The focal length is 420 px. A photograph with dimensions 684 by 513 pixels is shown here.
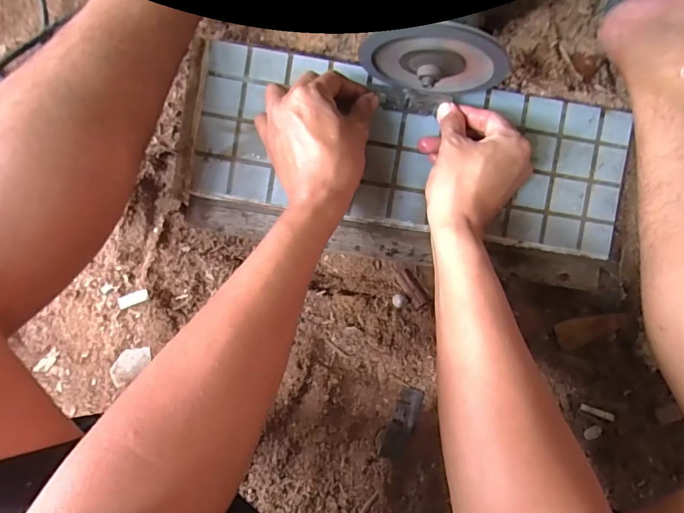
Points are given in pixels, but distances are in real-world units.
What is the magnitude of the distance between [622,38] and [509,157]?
8.42 inches

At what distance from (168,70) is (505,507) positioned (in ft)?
1.422

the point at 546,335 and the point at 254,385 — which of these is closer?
the point at 254,385

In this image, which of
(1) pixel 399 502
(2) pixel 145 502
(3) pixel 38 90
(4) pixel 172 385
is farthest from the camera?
(1) pixel 399 502

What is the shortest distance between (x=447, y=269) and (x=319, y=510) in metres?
0.333

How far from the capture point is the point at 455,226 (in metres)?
0.341

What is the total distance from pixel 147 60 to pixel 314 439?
1.350ft

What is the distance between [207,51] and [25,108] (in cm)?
17.5

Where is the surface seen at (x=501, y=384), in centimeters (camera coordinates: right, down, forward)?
(10.8, 8.7, 28.3)

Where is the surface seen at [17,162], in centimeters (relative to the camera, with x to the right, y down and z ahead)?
(-22.1, -6.4, 29.9)

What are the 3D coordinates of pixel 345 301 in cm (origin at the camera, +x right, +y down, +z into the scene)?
(0.4, 4.9, 46.0)

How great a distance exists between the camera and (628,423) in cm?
47.3

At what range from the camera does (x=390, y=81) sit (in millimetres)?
396

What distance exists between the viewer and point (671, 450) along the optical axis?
1.589ft

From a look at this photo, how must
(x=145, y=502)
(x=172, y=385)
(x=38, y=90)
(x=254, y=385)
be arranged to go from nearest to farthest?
(x=145, y=502), (x=172, y=385), (x=254, y=385), (x=38, y=90)

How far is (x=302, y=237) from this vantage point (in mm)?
311

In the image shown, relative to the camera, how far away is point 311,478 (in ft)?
1.583

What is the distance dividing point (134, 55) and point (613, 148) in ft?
1.531

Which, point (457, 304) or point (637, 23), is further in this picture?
point (637, 23)

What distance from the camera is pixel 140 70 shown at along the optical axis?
36.0cm

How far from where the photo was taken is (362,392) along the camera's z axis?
485 millimetres

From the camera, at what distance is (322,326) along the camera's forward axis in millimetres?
468

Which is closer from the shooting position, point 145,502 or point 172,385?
point 145,502
